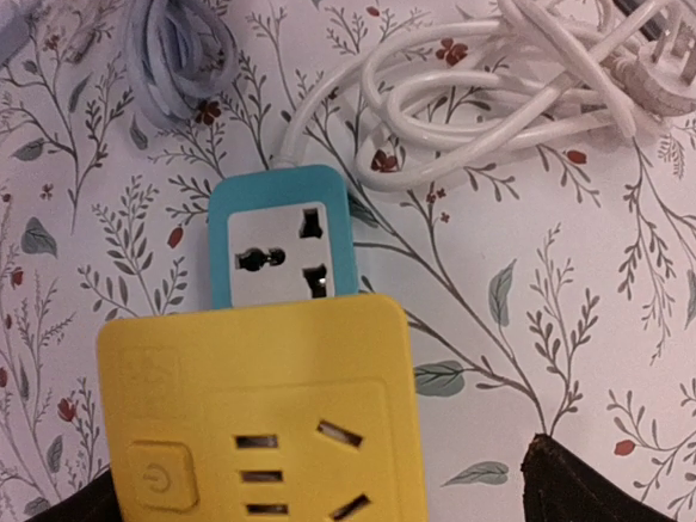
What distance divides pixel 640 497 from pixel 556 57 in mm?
195

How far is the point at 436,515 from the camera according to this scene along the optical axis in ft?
0.454

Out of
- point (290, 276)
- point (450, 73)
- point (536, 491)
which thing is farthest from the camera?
point (450, 73)

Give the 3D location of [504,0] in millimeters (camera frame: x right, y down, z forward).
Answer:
(67, -112, 142)

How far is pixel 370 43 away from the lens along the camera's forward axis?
0.595ft

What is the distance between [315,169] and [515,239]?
8.6cm

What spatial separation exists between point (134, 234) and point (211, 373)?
0.436 ft

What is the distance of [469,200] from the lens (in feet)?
0.533

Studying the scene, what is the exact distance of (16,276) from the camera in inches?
6.70

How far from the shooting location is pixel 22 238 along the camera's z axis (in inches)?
6.86

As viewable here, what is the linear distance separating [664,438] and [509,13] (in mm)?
200

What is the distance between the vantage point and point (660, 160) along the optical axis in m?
0.160

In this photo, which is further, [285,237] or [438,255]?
[438,255]

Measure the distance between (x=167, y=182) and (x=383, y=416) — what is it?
0.155 metres

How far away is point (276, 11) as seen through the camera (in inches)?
7.48

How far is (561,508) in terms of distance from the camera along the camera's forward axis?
2.88 inches

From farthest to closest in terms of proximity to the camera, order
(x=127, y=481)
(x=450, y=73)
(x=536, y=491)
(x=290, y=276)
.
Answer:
(x=450, y=73) > (x=290, y=276) > (x=536, y=491) > (x=127, y=481)

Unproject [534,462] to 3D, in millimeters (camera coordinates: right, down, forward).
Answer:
(48, 52, 88)

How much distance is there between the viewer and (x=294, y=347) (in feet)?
0.209

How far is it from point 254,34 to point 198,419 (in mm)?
193

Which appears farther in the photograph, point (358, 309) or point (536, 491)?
point (536, 491)

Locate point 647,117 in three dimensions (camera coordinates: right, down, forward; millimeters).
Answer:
(128, -61, 134)
